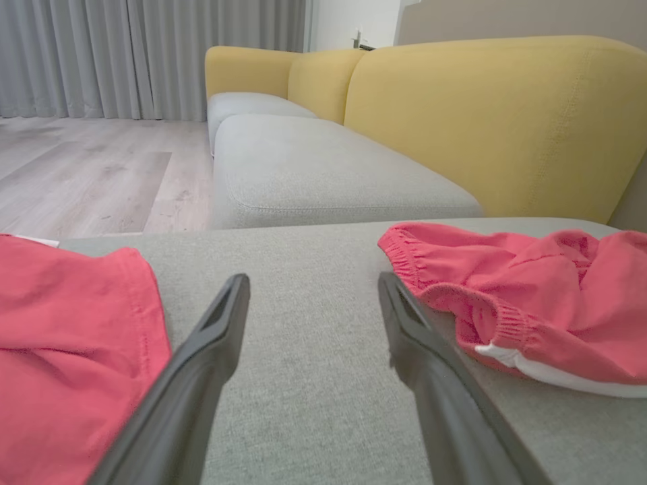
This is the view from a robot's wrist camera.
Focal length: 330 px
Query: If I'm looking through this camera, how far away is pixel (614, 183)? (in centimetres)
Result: 74.2 centimetres or so.
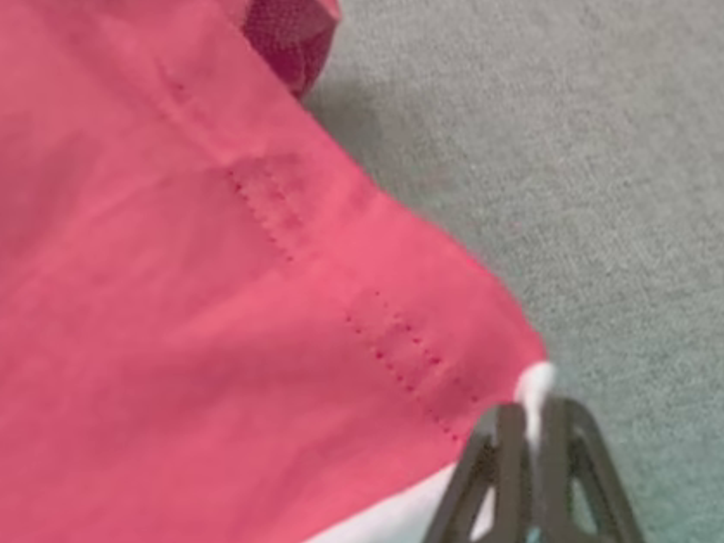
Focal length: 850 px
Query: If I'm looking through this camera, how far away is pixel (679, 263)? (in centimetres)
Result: 15.3 centimetres or so.
